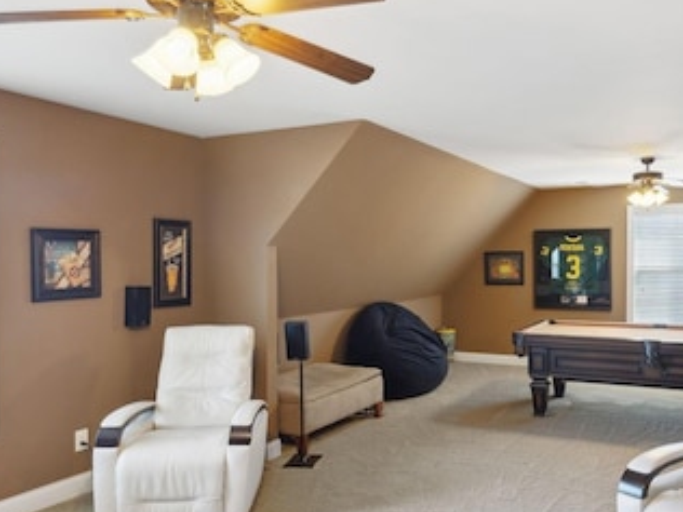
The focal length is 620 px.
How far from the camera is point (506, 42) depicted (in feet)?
9.23

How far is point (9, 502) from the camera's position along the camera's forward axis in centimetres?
389

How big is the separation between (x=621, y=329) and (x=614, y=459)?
5.70 ft

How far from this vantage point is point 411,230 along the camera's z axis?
6.47 m

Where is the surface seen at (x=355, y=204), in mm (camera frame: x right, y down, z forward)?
(151, -431, 5308)

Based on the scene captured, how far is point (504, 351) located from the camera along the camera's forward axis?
8394mm

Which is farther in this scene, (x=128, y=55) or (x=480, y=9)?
(x=128, y=55)

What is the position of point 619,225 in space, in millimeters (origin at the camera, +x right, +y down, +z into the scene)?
(3570, -389, 7558)

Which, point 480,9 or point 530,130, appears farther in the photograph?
point 530,130

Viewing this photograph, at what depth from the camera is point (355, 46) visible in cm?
296

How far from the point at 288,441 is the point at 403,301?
323 centimetres

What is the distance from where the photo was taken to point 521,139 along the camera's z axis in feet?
16.2

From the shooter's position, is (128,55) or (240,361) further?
(240,361)

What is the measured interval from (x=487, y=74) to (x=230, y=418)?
2628 mm

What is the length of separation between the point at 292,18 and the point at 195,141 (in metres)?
2.66

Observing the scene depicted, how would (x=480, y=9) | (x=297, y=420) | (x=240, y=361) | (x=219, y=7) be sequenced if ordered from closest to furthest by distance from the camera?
(x=219, y=7) → (x=480, y=9) → (x=240, y=361) → (x=297, y=420)

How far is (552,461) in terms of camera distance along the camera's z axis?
14.4ft

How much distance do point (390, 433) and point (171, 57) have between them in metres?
4.12

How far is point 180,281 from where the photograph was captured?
16.3 ft

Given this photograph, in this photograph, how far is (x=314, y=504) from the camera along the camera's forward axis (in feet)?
12.7

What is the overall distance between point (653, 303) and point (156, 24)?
668 centimetres

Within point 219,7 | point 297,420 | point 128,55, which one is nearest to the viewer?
point 219,7

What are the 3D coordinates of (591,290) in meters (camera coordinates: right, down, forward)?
(3.27, 0.45, 7.72)
